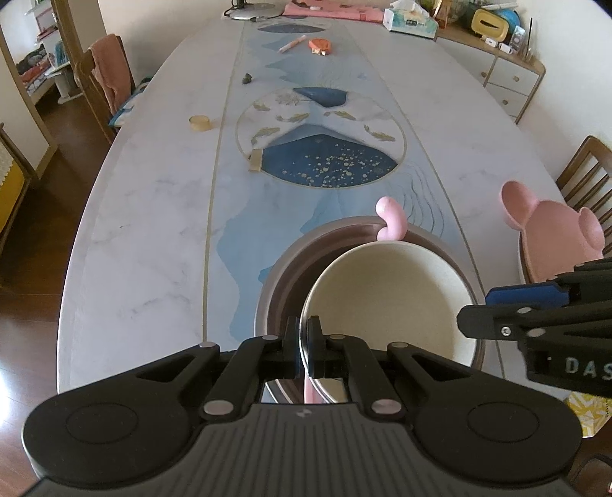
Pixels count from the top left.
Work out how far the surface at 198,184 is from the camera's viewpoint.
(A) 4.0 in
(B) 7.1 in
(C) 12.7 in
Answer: (C) 12.7 in
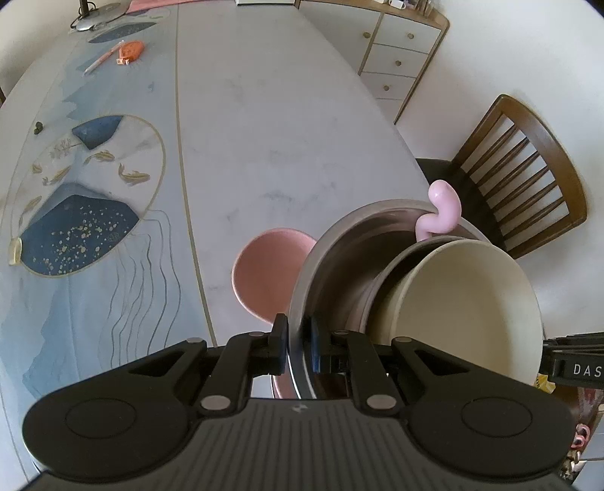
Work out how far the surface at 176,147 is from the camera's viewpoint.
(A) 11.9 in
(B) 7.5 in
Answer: (A) 11.9 in
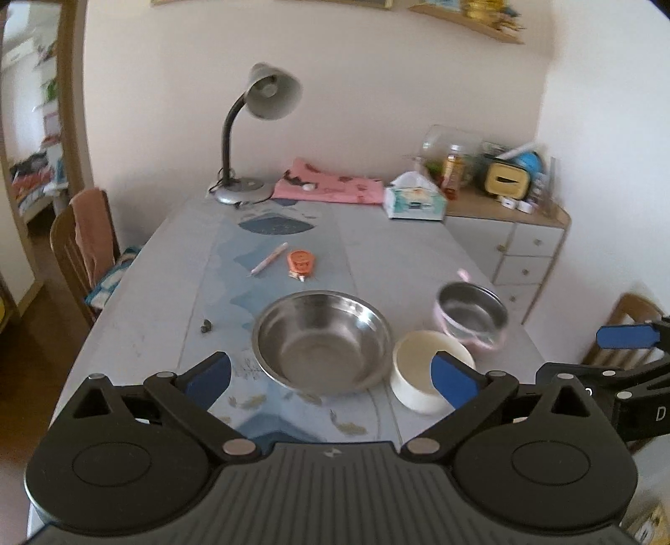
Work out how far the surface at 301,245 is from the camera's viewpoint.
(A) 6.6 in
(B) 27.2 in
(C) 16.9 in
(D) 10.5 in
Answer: (B) 27.2 in
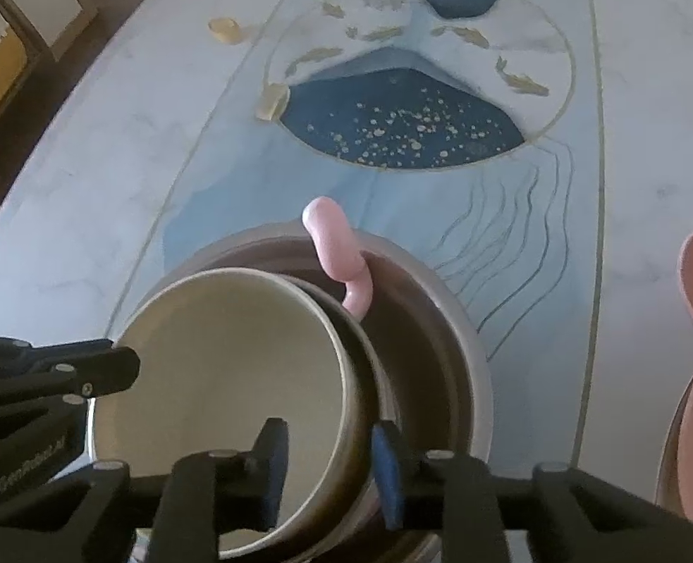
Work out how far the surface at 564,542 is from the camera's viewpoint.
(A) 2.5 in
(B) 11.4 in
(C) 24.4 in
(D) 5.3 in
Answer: (A) 2.5 in
